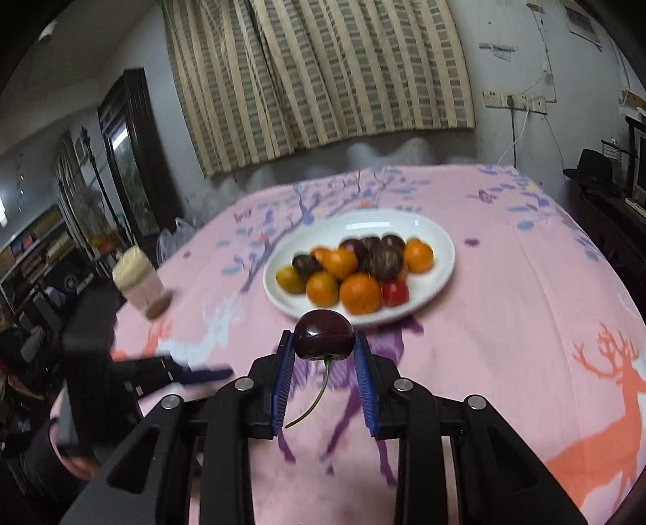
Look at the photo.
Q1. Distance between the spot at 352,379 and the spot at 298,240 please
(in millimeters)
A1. 254 millimeters

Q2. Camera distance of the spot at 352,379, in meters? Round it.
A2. 0.21 meters

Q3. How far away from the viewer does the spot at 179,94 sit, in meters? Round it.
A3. 0.95 meters

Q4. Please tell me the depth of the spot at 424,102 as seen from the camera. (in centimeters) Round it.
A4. 70 centimeters

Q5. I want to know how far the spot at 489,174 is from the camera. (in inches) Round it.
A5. 20 inches

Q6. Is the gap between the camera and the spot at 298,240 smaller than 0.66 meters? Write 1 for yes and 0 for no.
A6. 1

